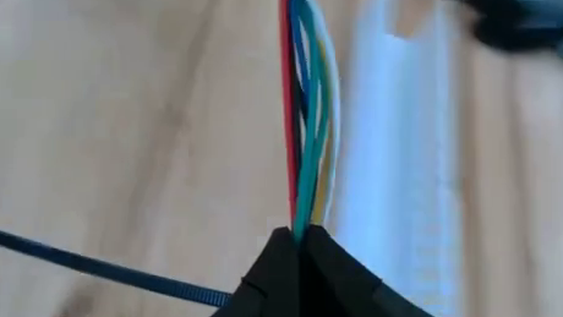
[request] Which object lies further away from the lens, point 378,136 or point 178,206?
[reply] The farther one is point 378,136.
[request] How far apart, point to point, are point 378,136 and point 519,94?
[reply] Straight line: 14.9 centimetres.
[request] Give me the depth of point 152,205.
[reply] Its depth is about 21.7 centimetres.
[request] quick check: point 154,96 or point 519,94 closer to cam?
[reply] point 154,96
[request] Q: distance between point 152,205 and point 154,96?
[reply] Somewhere around 6.7 centimetres.
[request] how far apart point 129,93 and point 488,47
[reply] Best guess: 28.7 centimetres.
